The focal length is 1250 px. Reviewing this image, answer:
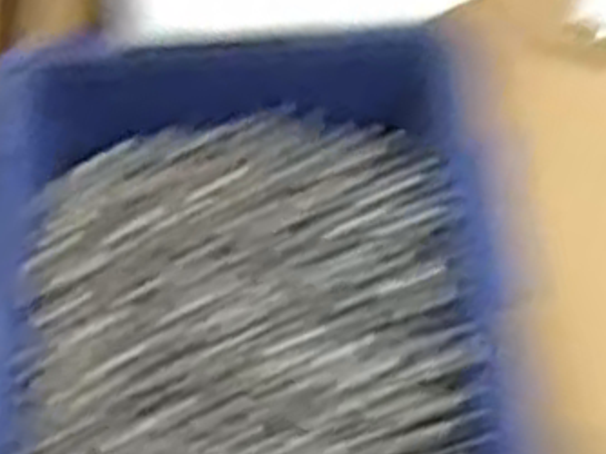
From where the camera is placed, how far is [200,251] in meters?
0.316

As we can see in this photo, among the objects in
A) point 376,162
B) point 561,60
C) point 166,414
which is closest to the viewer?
point 166,414

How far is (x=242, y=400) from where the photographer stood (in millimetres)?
294

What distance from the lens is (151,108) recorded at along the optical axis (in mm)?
322

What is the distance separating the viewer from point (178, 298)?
30.9 cm

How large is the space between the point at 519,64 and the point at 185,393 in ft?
0.524

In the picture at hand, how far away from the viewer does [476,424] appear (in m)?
0.273

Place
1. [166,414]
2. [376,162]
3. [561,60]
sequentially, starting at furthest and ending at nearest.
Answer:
[561,60]
[376,162]
[166,414]

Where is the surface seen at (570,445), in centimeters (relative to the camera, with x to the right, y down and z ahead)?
(6.7, 5.5, 31.5)

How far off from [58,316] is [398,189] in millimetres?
91

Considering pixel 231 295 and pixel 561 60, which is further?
pixel 561 60

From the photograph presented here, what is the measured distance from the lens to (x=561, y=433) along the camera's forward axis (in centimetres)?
31.5

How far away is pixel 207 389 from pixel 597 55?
0.179 m

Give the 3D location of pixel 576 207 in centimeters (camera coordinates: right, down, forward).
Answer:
(7.7, -0.5, 35.9)

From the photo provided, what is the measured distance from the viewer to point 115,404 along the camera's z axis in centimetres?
28.9

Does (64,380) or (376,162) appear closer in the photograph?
(64,380)

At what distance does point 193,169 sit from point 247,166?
0.014 metres

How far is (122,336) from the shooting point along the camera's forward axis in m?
0.300

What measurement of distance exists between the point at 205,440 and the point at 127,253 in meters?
0.055

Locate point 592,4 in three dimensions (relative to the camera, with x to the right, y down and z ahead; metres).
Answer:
(0.090, -0.069, 0.406)

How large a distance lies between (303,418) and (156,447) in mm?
35

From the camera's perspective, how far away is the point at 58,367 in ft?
0.958

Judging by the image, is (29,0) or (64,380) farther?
(29,0)
